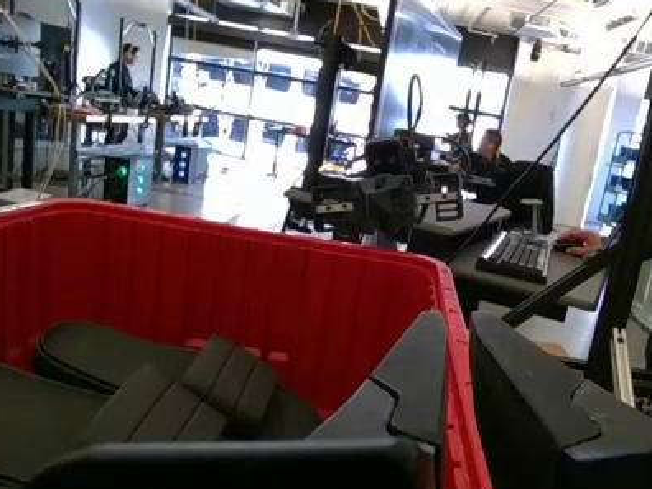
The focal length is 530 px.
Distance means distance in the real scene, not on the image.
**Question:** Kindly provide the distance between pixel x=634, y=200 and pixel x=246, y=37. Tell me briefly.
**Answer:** Looks like 17.9 ft.

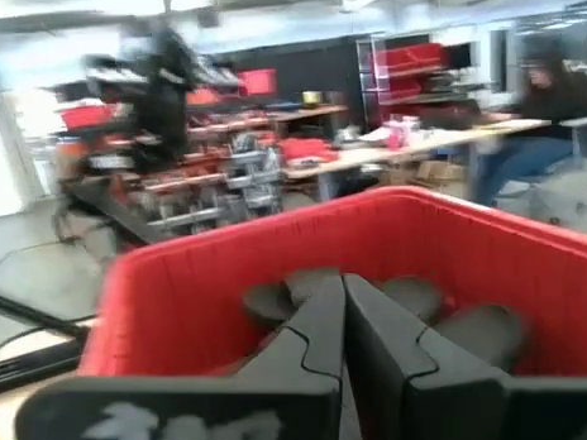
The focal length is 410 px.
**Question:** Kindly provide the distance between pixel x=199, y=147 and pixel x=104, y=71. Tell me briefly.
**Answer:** Looks like 6.2 ft.

